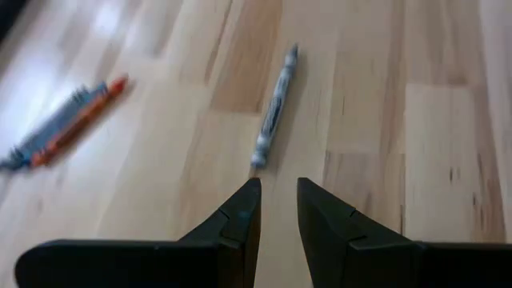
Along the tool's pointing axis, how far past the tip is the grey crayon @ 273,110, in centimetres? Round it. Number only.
7
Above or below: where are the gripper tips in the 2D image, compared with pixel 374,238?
above
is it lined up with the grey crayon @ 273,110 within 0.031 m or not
yes
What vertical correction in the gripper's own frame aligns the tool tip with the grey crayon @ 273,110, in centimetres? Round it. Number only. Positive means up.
2
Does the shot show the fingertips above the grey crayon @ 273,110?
no
